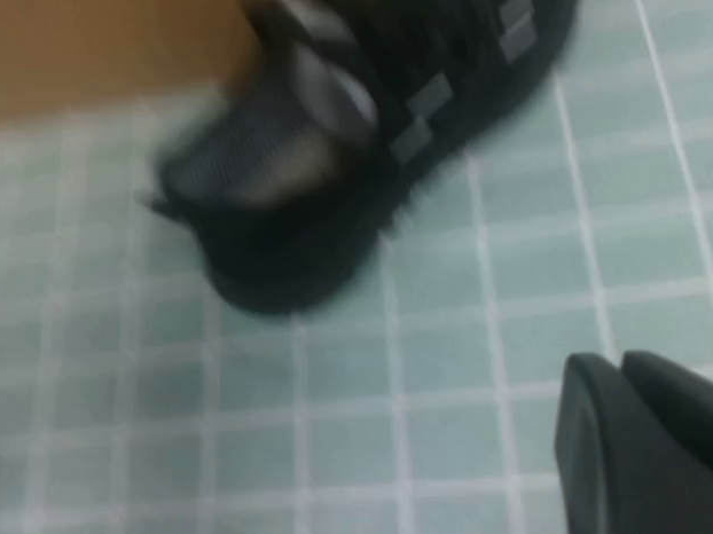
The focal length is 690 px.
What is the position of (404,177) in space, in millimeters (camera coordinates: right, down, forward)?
(23, -44, 342)

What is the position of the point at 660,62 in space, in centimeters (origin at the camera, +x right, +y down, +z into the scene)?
(15.3, -10.3, 35.5)

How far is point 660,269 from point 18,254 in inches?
13.99

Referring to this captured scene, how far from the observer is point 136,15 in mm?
367

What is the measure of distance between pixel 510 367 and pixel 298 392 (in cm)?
10.3

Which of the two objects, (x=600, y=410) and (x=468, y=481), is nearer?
(x=600, y=410)

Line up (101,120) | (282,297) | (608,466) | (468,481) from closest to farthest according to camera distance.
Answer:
(608,466) < (468,481) < (282,297) < (101,120)

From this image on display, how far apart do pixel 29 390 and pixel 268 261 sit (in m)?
0.16

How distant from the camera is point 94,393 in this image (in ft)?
1.22

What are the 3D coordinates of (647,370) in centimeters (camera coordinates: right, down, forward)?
(4.5, 1.6, 10.8)

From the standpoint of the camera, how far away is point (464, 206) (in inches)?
13.94

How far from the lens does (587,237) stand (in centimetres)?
33.1

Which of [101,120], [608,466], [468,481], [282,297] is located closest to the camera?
[608,466]

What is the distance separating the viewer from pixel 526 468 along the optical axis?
302mm

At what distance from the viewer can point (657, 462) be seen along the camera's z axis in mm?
81

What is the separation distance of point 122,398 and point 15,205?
15.6 cm

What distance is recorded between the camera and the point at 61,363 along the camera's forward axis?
1.259ft

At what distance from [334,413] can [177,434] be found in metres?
0.08

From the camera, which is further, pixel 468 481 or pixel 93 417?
pixel 93 417

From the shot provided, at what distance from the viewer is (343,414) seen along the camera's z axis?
1.089 ft

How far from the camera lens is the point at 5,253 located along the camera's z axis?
424 millimetres

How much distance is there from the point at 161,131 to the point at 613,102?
259 millimetres

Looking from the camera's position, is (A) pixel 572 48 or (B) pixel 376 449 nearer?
(B) pixel 376 449
